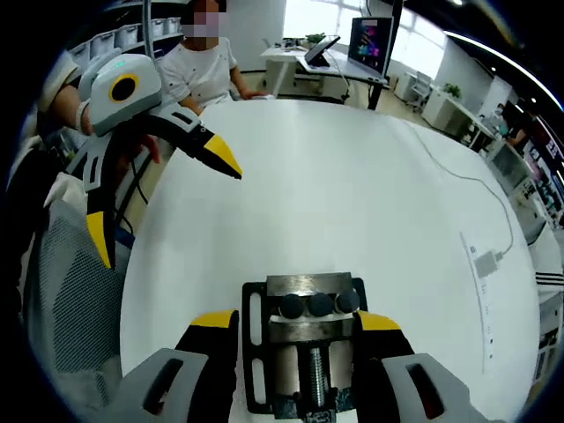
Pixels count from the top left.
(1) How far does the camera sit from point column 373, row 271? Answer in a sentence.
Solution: Seen from the camera, point column 373, row 271 lies at a depth of 21.0cm.
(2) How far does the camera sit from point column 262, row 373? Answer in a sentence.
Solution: Seen from the camera, point column 262, row 373 lies at a depth of 14.1cm.
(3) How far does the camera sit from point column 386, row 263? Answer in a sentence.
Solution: Seen from the camera, point column 386, row 263 lies at a depth of 21.6cm.
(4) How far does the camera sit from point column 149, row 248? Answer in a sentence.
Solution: Seen from the camera, point column 149, row 248 lies at a depth of 20.5cm.
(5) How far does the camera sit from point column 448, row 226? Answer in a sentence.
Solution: Seen from the camera, point column 448, row 226 lies at a depth of 25.7cm.
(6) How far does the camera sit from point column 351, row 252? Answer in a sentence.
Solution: Seen from the camera, point column 351, row 252 lies at a depth of 22.3cm.
